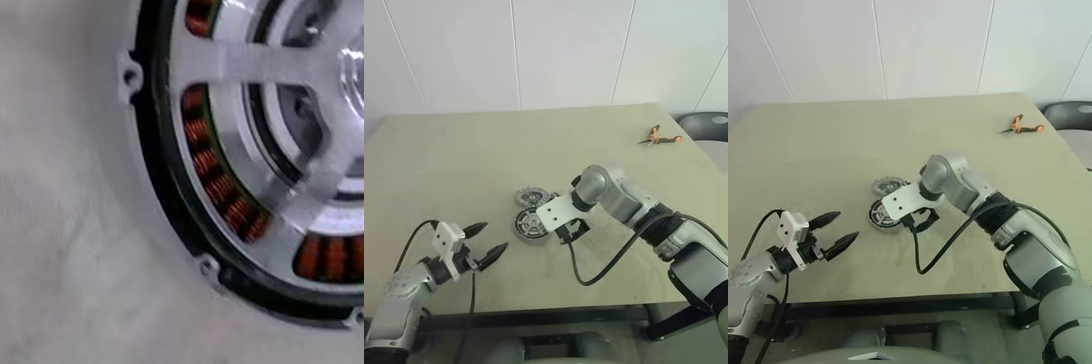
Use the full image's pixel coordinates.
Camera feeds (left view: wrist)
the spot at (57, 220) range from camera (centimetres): 13.5
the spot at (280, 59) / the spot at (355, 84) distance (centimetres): 1.8
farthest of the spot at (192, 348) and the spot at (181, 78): spot at (192, 348)
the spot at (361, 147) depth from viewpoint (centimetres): 14.4
